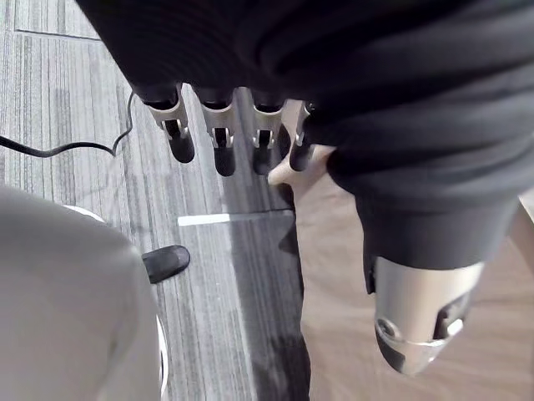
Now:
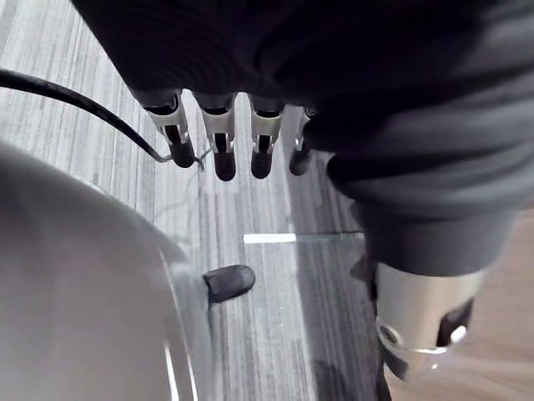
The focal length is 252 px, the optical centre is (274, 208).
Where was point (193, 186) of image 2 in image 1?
[119, 169]
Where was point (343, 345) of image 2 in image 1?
[273, 309]
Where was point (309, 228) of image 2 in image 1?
[241, 208]
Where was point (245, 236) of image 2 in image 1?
[179, 218]
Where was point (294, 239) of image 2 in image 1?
[227, 219]
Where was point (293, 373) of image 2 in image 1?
[229, 339]
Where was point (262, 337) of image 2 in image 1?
[199, 311]
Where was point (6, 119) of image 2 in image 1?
out of view
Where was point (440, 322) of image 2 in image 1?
on the gripper
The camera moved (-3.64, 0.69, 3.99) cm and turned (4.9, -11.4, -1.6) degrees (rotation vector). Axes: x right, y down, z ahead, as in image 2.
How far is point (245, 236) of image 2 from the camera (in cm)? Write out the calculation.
In image 1: (179, 218)
Lens distortion: small
With the camera's turn undone = (179, 218) rotated by (-4.9, 11.4, 1.6) degrees = (232, 237)
Disparity in x = 232 − 245 = -13 px
Pixels from centre = 232 − 274 = -42 px
Depth = (focal length × move right − pixels from centre × move ahead) ÷ disparity = (252 × (-3.64) − (-42) × 3.99) ÷ (-13) = (-917.28 − (-167.58)) ÷ (-13) = -749.7 ÷ (-13) = 57.7 cm
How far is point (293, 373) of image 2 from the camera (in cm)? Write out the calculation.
In image 1: (229, 339)
Lens distortion: small
With the camera's turn undone = (229, 339) rotated by (-4.9, 11.4, 1.6) degrees = (275, 364)
Disparity in x = 275 − 293 = -18 px
Pixels from centre = 275 − 274 = 1 px
Depth = (focal length × move right − pixels from centre × move ahead) ÷ disparity = (252 × (-3.64) − 1 × 3.99) ÷ (-18) = (-917.28 − 3.99) ÷ (-18) = -921.27 ÷ (-18) = 51.2 cm
